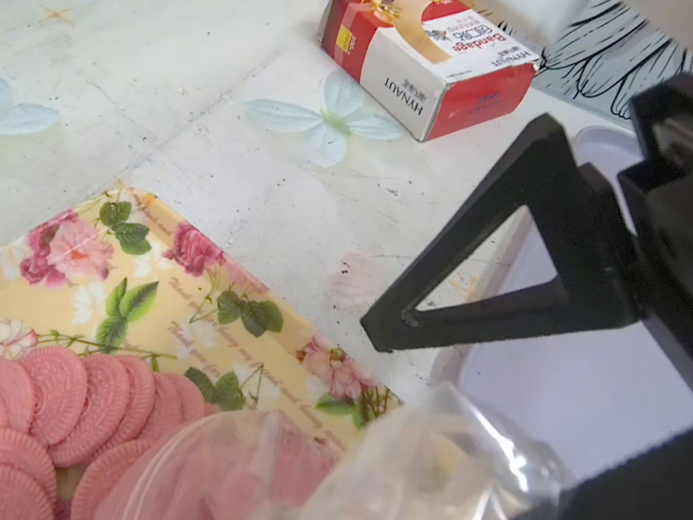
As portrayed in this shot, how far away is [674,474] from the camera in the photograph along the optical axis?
71mm

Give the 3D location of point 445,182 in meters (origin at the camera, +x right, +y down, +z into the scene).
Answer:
(0.064, -0.049, 0.365)

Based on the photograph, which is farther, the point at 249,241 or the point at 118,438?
the point at 249,241

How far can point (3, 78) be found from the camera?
33.0cm

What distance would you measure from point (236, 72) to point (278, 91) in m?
0.04

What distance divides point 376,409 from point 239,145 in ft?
0.64

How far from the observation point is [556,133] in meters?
0.15

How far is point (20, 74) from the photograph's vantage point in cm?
33.6

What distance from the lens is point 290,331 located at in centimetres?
24.6

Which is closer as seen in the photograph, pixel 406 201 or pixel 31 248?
pixel 31 248

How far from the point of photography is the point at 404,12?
1.389 feet

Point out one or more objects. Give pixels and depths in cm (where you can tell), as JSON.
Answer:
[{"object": "clear ziploc bag", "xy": [362, 496]}, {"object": "floral tray", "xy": [71, 266], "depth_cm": 24.6}]

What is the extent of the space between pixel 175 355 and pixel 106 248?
7.3 cm

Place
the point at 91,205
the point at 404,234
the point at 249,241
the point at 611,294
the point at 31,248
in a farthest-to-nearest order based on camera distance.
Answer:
the point at 404,234, the point at 249,241, the point at 91,205, the point at 31,248, the point at 611,294

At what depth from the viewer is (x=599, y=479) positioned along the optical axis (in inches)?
3.08

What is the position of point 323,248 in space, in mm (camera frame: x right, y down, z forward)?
(-16, -6, 300)

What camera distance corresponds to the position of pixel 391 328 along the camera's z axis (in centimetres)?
17.5

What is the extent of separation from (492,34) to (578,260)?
0.31 m
